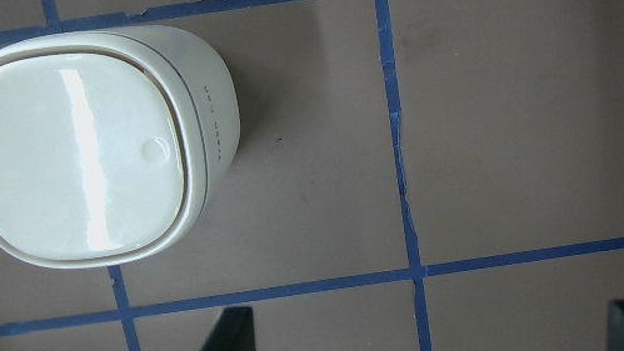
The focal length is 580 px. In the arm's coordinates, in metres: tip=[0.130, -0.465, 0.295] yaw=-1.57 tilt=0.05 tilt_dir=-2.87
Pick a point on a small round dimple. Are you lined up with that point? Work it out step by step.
Small round dimple: pixel (156, 148)
Where the gripper would land: (395, 125)
Error right in the image ~ -0.133 m
Error up in the image ~ 0.015 m (measured in the arm's xy plane; from this camera angle, the point appears below the landing spot)
Image right, in the arm's axes = (cos(yaw), sin(yaw)) = (cos(-1.57), sin(-1.57)) = (0.001, -1.000)
Image up, in the arm's axes = (-sin(yaw), cos(yaw)) = (1.000, 0.001)
Move = error right * image right + error up * image up = -0.133 * (0.001, -1.000) + 0.015 * (1.000, 0.001) = (0.015, 0.133) m
Target = tip + move = (0.130, -0.465) + (0.015, 0.133) = (0.145, -0.332) m
Length of the move = sqrt(0.015**2 + 0.133**2) = 0.134 m
Lined up (within 0.02 m)? 0.134 >= 0.02, so no
